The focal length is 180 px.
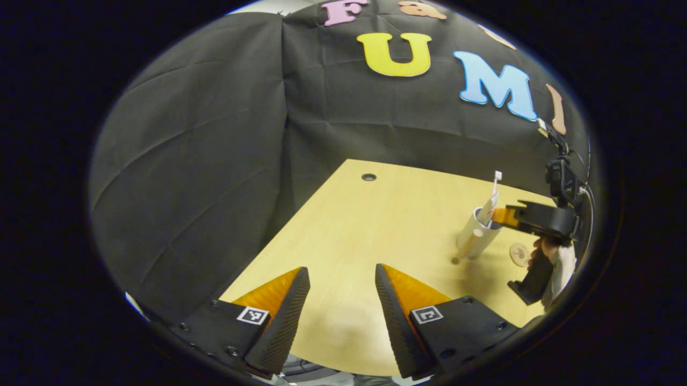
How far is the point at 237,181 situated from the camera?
610 mm

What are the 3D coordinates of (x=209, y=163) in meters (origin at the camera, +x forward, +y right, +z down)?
(0.464, -0.488, -0.129)

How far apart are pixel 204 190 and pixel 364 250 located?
22.96 inches

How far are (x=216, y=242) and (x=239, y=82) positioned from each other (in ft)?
2.47

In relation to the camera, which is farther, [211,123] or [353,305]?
[211,123]

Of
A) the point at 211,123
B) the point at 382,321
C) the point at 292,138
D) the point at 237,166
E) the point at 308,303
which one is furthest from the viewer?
the point at 292,138

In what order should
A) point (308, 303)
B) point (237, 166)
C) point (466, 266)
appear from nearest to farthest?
1. point (308, 303)
2. point (466, 266)
3. point (237, 166)

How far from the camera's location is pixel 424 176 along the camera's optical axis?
24.96 inches

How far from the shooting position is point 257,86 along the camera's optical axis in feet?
1.77

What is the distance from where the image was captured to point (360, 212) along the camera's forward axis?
1.531 feet

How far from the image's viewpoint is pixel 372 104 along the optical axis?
2.116ft

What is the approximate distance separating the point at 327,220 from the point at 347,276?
18.5 centimetres

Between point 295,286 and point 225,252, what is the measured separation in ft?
2.31

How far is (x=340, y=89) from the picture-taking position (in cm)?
65.7

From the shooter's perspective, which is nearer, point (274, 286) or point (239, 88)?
point (274, 286)

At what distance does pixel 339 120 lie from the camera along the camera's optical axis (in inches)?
30.06

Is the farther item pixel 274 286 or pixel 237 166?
pixel 237 166

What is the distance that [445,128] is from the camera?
0.56m

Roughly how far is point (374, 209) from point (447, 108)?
0.55 m

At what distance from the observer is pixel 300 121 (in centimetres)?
80.6

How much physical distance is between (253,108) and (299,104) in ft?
0.86

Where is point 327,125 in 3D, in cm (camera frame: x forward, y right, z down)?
(80.8, -8.6, -40.2)

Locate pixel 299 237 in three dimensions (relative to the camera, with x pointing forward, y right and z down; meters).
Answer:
(0.386, -0.105, 0.118)
